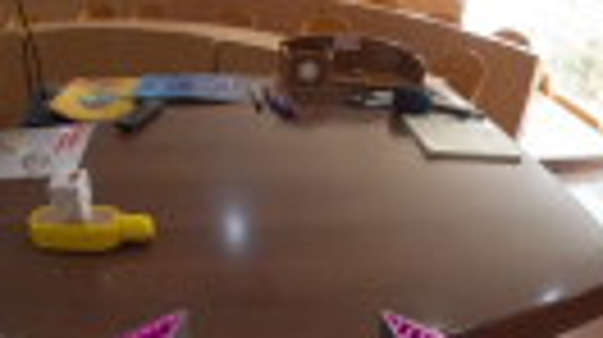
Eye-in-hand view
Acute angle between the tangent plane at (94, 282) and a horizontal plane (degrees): 0
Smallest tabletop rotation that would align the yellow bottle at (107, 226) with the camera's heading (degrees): 74
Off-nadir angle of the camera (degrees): 60
